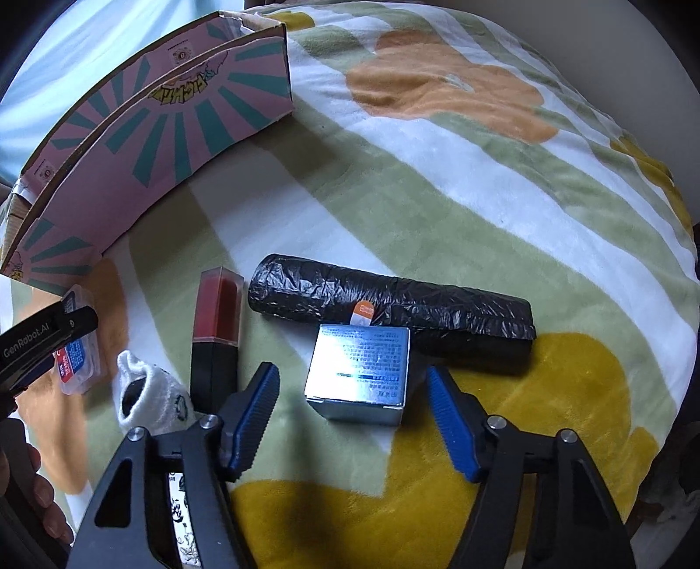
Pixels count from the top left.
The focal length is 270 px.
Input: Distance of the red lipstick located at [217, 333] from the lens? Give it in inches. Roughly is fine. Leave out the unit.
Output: 5
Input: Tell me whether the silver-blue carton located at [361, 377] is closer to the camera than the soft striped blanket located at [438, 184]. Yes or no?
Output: yes
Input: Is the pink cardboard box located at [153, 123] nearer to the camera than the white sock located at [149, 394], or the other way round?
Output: white sock
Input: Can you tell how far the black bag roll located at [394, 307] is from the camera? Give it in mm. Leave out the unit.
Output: 119
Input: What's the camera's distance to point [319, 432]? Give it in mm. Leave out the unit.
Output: 116
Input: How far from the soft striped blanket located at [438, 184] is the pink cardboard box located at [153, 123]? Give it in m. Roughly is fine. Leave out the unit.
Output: 0.21
